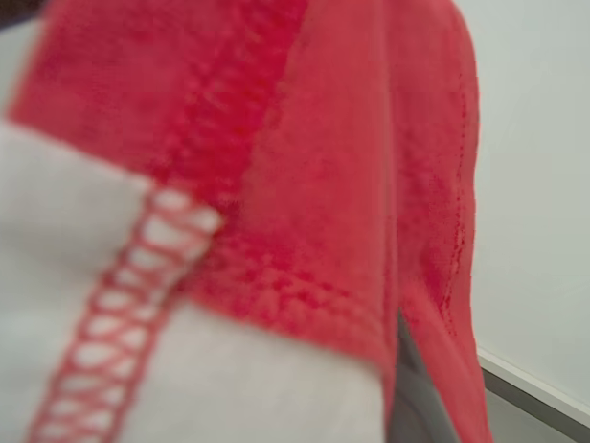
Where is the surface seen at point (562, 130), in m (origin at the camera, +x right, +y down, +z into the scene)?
(0.308, -0.107, 0.515)

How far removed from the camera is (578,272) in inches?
21.24

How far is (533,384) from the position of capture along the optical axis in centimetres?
62.7

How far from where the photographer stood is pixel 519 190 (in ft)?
1.894

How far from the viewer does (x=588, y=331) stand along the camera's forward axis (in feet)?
1.788

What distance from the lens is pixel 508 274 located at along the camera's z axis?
62.4 centimetres

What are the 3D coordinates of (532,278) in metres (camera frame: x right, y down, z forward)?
(0.323, 0.075, 0.595)

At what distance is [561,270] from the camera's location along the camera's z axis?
21.90 inches

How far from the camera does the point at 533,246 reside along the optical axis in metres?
0.581

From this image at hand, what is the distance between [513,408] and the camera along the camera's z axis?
66.1 cm

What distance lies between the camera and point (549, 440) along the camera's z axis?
0.603 m

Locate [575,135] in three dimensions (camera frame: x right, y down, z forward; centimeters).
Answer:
(31.7, -10.1, 50.5)
